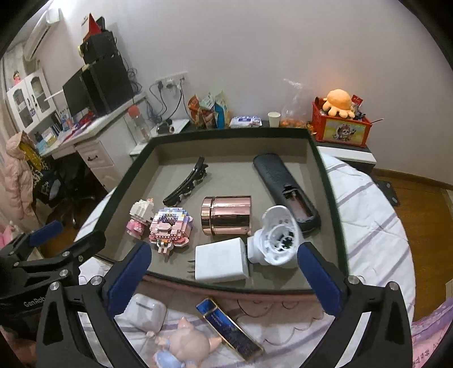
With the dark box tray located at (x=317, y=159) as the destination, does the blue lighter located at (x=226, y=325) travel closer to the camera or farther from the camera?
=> Farther.
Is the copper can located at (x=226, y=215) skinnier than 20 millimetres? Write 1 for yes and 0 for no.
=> 0
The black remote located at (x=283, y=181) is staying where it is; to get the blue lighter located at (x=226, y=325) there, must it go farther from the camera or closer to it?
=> Farther.
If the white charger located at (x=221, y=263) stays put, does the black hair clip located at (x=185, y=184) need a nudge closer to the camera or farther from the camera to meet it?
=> Closer.
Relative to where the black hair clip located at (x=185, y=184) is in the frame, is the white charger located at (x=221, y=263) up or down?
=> Down.
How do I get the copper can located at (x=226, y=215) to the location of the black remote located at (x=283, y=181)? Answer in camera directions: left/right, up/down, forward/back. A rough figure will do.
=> Right 79 millimetres, up 39 millimetres, forward 51 millimetres.
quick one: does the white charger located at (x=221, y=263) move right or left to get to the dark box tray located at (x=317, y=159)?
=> Right.
